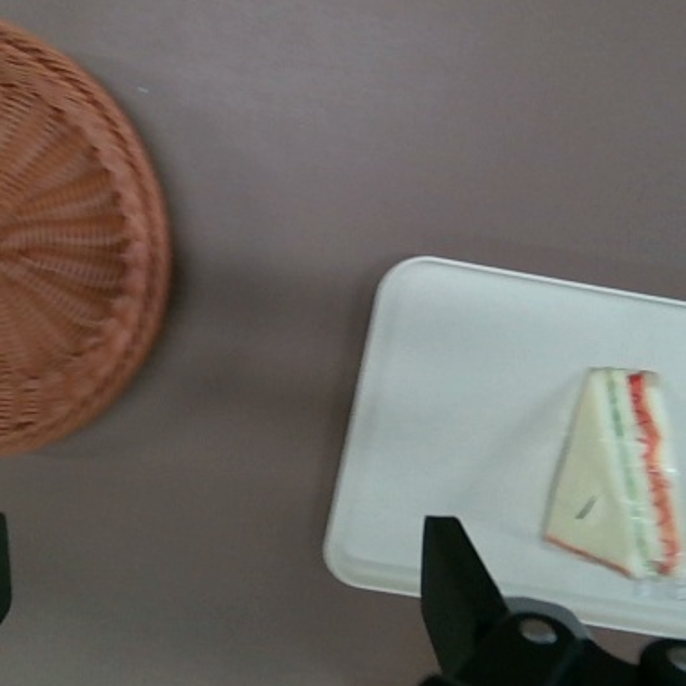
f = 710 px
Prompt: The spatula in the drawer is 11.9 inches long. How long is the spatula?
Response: 11.9 inches

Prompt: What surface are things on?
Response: They are on a plain, flat, grey-brown surface.

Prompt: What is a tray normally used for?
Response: A tray is normally used for carrying or serving food and other items.

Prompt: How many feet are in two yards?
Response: There are six feet in two yards.

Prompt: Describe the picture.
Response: A wrapped triangular sandwich sits on a white tray on a grey-brown surface, with a round brown wicker basket at the left and black gripper parts at the bottom.

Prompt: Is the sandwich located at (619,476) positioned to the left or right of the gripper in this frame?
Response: Right.

